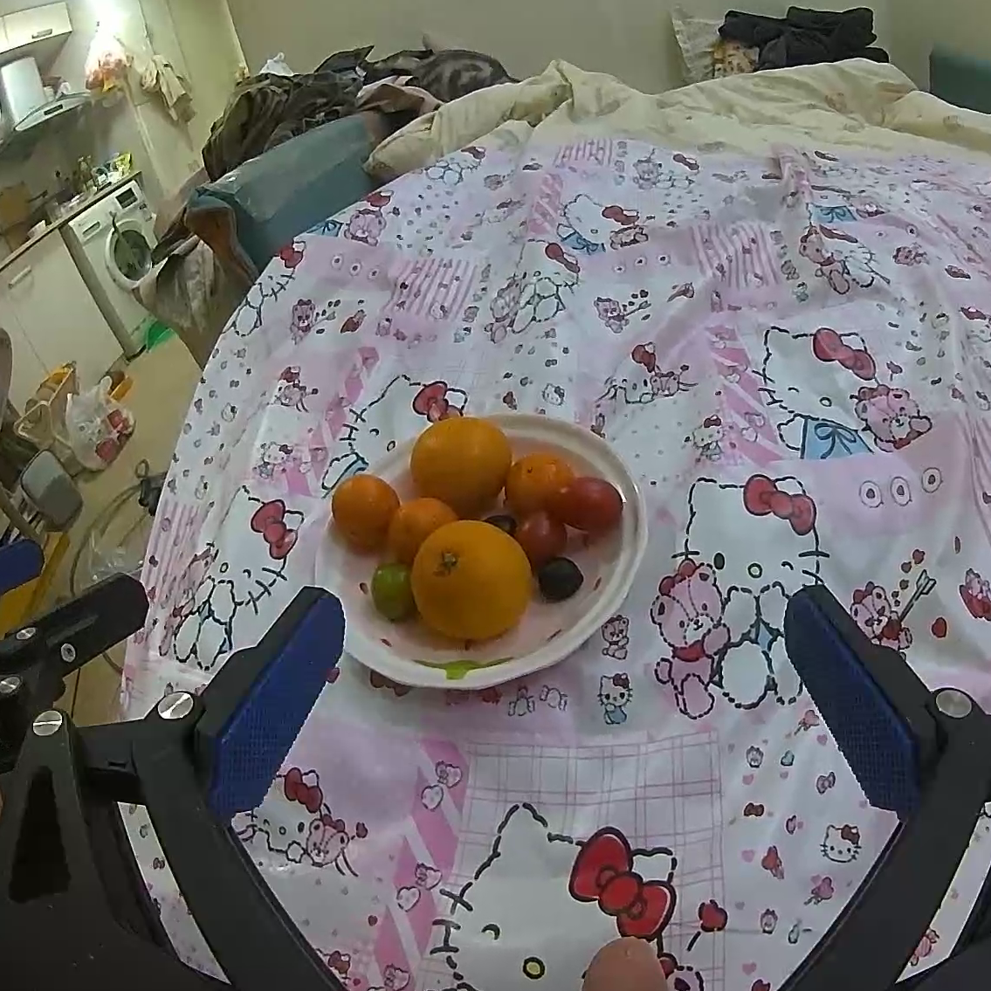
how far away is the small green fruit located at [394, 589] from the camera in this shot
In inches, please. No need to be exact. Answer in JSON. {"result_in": 11}
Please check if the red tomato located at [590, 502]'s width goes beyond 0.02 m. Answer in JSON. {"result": true}
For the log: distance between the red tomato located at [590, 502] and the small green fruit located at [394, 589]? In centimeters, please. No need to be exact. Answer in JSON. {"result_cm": 12}
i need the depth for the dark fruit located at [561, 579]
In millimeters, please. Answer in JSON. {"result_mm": 281}
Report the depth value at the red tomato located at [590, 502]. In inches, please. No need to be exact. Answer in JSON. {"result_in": 11}
